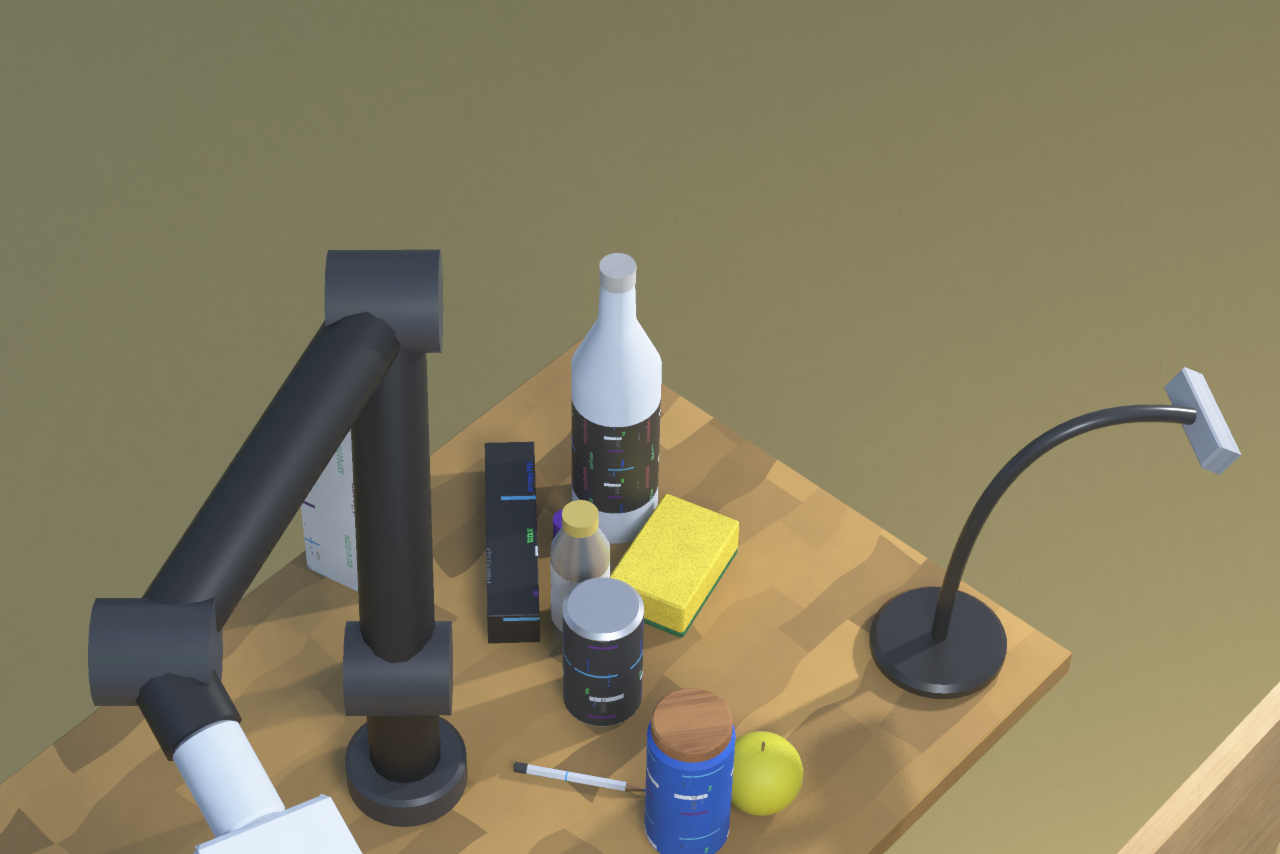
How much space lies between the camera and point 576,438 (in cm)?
240.1

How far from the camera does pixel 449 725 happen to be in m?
2.289

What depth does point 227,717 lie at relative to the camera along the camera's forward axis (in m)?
1.889

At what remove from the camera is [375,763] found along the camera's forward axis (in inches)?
88.52

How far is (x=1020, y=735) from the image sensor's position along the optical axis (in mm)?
3220

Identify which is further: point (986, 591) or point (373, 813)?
point (986, 591)

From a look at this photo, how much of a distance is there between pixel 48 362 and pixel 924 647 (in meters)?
1.604

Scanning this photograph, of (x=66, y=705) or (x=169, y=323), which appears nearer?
(x=66, y=705)

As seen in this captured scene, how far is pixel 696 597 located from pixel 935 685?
216 mm

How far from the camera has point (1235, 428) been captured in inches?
139.89

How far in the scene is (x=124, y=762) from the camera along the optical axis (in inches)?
90.64

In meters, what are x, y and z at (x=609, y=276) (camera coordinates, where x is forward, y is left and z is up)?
(2.268, 0.025, 0.121)

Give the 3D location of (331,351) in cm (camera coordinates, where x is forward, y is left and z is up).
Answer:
(198.8, 21.8, 5.3)

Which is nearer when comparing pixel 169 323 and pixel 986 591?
pixel 986 591

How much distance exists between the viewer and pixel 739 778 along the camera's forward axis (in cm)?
223.8

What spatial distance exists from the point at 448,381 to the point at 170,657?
171.9 centimetres

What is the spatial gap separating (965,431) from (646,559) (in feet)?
3.974
